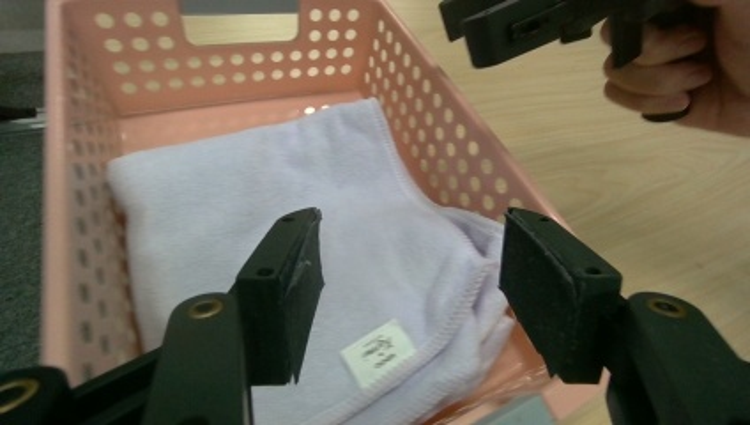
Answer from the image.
Query: Tell me how wide the small white label is. Use cm.
Result: About 2 cm
Query: What's the biggest dimension of the small white label in cm?
Result: About 3 cm
Query: What's the depth of the small white label in this frame in cm?
Result: About 20 cm
Query: Measure how far the basket at (x=144, y=87) and the small white label at (x=374, y=356) are from each other. Use cm.
Result: About 24 cm
